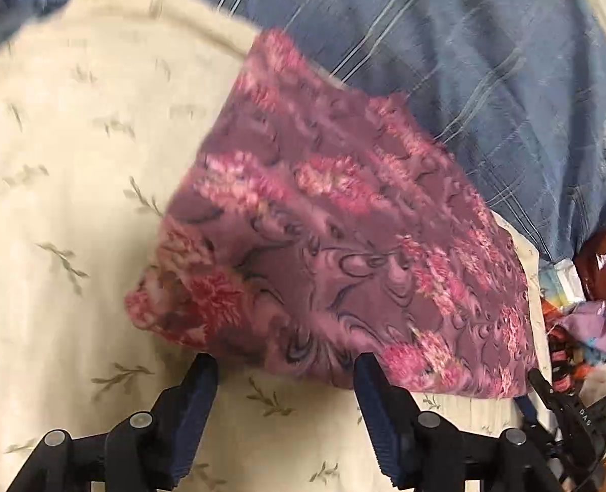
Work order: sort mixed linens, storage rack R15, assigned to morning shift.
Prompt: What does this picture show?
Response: A robot gripper's two dark fingers are open over a purple cloth with pink flowers, which lies on a cream fabric with a leafy sprig pattern next to blue plaid fabric and some colorful clutter.

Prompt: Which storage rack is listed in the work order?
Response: The work order lists storage rack R15.

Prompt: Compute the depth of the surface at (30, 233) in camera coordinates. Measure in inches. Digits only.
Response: 3.6

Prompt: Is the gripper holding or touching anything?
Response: The gripper is open and doesn't appear to be holding anything, though its fingertips are close to the edge of the floral cloth.

